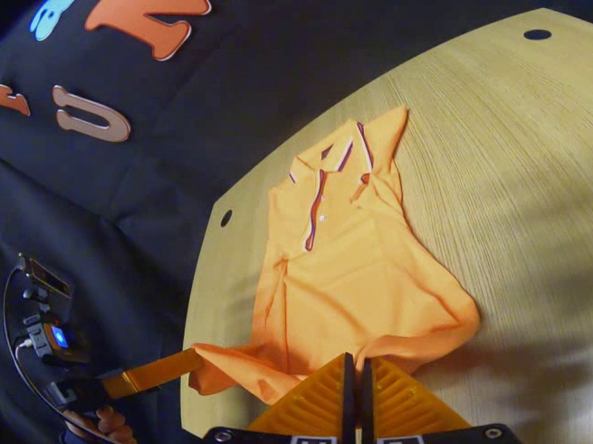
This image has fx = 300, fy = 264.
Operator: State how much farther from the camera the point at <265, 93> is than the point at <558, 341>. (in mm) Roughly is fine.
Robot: 461 mm
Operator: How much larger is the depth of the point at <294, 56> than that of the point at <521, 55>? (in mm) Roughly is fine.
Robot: 233 mm
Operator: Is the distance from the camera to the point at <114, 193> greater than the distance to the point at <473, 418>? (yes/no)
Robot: Yes
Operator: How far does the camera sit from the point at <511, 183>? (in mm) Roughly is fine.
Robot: 211 mm
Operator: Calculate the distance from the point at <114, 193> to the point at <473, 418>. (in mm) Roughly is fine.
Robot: 1064 mm
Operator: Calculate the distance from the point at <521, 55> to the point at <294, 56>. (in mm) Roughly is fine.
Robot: 409 mm
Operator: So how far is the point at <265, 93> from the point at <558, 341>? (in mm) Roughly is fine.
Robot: 666 mm
